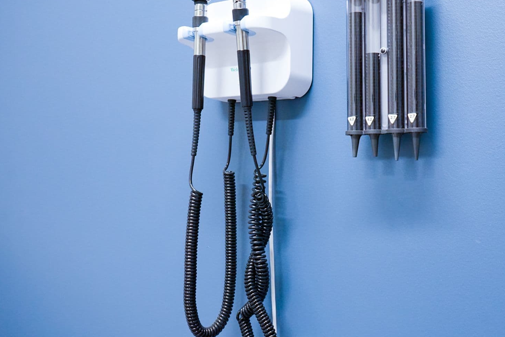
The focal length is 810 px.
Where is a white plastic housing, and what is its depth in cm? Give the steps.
Location: (265, 46)
Edges: (182, 42), (312, 37)
Size in pixels = sqrt((312 - 182)^2 + (42 - 37)^2) = 130 px
Actual size ≈ 19.4 cm
Depth = focal length * actual size / size in pixels = 810 * 19.4 / 130 = 120.9 cm
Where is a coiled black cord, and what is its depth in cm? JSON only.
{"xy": [257, 252], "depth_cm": 120.1}
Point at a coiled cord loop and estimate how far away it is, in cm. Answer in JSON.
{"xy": [194, 237], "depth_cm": 124.8}
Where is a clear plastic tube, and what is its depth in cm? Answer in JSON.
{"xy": [415, 62], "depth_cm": 109.1}
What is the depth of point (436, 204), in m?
1.13
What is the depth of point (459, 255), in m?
1.11
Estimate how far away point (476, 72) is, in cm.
110.3
